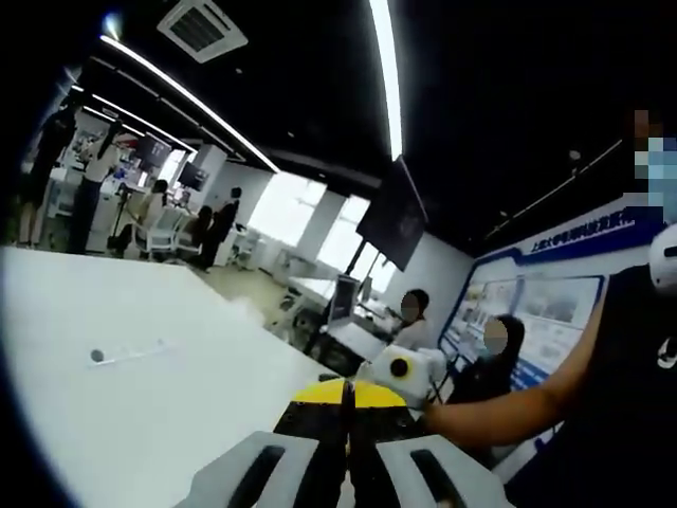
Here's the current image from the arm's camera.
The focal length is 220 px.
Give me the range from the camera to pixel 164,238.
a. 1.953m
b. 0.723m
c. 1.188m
a
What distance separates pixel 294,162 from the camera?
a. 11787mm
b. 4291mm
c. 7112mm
b
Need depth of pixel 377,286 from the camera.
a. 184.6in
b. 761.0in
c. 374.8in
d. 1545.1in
a
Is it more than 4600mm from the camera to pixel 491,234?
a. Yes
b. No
b
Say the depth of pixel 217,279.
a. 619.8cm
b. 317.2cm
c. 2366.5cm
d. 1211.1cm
b
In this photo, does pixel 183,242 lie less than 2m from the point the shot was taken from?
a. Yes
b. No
b
